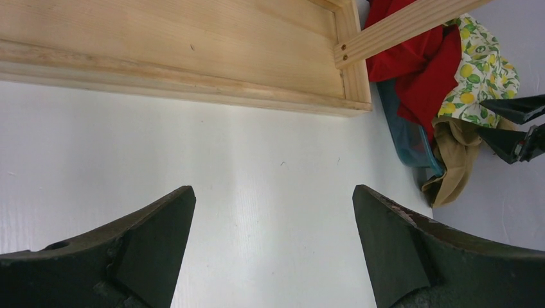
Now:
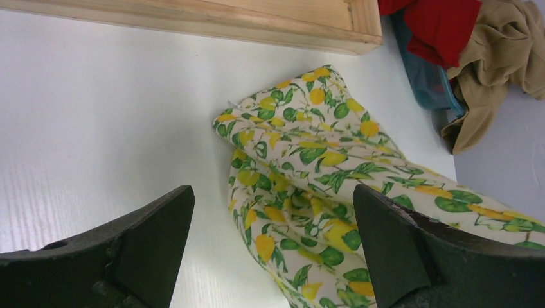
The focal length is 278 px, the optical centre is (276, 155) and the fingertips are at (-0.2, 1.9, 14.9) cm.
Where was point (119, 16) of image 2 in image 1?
[135, 89]
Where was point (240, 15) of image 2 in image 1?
[248, 89]
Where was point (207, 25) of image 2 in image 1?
[216, 96]
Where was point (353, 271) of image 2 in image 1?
out of view
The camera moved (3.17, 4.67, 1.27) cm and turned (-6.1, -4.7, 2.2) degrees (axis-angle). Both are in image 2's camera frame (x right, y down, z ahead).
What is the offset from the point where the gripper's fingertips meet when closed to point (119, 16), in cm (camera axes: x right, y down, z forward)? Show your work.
Match in image 1: (135, 89)
Lens distortion: small
Corrected for the turn = (135, 89) rotated by (6.1, 4.7, -2.2) degrees = (156, 65)
Parallax in y = 65 - 16 = 49 px
Pixels from centre = 65 - 155 = -90 px
Depth = (focal length * move down - pixels from centre * move ahead) / parallax = (278 * 4.67 - (-90) * 1.27) / 49 = (1298.26 - (-114.3)) / 49 = 1412.56 / 49 = 28.8 cm
Right of the camera ≈ -16.5 cm
Down from the camera ≈ -14.6 cm
Offset = (right, down, depth) - fingertips = (-16.5, -14.6, 28.8) - (-0.2, 1.9, 14.9) = (-16.3, -16.5, 13.9) cm
Between the fingers? no
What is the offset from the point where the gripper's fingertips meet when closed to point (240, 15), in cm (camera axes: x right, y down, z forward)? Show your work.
Match in image 1: (248, 89)
Lens distortion: small
Corrected for the turn = (248, 89) rotated by (6.1, 4.7, -2.2) degrees = (267, 58)
Parallax in y = 58 - 15 = 43 px
Pixels from centre = 58 - 155 = -97 px
Depth = (focal length * move down - pixels from centre * move ahead) / parallax = (278 * 4.67 - (-97) * 1.27) / 43 = (1298.26 - (-123.19)) / 43 = 1421.45 / 43 = 33.1 cm
Right of the camera = (x - centre x) * depth / focal length = (240 - 276) * 33.1 / 278 = -4.3 cm
Down from the camera = (y - centre y) * depth / focal length = (15 - 155) * 33.1 / 278 = -16.7 cm
Offset = (right, down, depth) - fingertips = (-4.3, -16.7, 33.1) - (-0.2, 1.9, 14.9) = (-4.1, -18.6, 18.2) cm
Between the fingers? no
